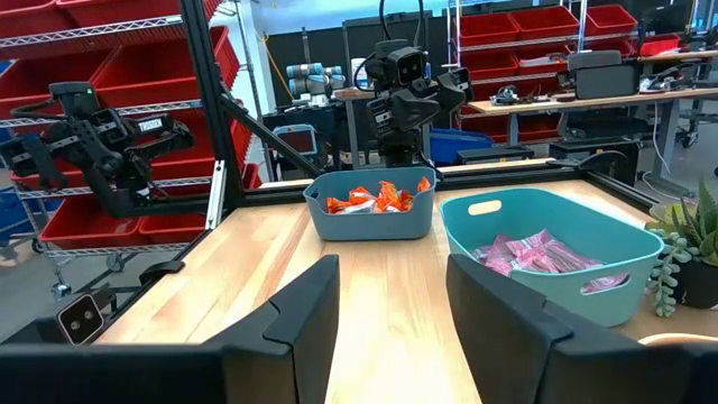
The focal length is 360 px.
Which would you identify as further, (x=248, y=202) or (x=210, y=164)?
(x=210, y=164)

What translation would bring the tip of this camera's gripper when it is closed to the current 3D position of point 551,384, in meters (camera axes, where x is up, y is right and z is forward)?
(-0.010, 0.020, -0.052)

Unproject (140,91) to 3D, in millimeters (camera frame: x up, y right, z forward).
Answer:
(538, -1057, 1709)

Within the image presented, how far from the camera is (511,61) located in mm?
3615

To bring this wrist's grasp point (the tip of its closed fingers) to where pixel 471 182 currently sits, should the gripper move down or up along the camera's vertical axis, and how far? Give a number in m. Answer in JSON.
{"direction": "up", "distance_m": 0.065}

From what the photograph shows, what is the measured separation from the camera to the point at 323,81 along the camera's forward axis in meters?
3.411

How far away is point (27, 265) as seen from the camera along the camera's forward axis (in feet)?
9.695

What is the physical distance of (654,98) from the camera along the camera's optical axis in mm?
2673

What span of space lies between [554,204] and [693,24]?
408.6cm

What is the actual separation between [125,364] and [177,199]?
915mm

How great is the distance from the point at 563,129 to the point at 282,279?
3.670 m

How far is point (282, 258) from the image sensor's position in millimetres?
540

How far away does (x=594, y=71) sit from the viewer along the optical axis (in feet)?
9.299

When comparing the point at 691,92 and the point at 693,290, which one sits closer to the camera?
the point at 693,290

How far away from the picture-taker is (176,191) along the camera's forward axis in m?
1.866

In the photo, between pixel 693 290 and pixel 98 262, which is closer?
pixel 693 290

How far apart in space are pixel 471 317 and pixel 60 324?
1.463 ft

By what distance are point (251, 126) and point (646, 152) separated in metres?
3.865

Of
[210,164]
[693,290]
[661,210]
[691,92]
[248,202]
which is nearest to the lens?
[693,290]

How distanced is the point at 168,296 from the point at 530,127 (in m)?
3.978

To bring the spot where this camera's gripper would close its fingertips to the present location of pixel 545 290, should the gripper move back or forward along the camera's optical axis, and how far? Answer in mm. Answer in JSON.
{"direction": "forward", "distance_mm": 185}

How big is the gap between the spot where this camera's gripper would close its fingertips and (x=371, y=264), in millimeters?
393

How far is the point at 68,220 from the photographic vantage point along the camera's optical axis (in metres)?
2.268

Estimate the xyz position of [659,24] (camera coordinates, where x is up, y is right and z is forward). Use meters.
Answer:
(1.629, 2.682, 3.240)

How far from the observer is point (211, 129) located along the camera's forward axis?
752 millimetres

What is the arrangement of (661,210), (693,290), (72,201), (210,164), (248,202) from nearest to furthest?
(693,290)
(661,210)
(248,202)
(210,164)
(72,201)

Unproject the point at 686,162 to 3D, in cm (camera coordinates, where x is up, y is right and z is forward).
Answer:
(40.7, 312.6, 345.7)
